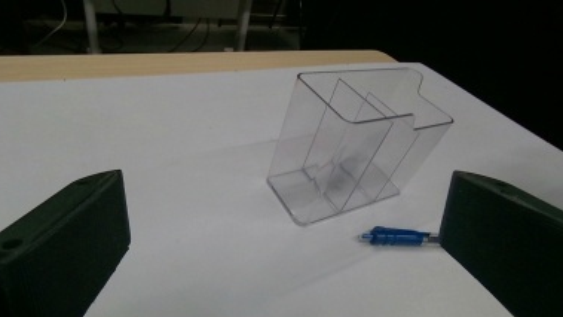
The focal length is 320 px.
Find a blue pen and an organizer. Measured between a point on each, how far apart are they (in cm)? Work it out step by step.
Blue pen: at (382, 235), depth ≈ 25.6 cm
Organizer: at (364, 130), depth ≈ 19.9 cm
Difference in the image plane ≈ 8.2 cm
Depth difference = 25.6 - 19.9 = 5.7 cm
Straight-line distance = sqrt(difference in the image plane^2 + depth difference^2) = sqrt(8.2^2 + 5.7^2) = 10.0 cm
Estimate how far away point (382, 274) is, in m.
0.241
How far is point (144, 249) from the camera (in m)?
0.216
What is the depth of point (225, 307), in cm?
19.8
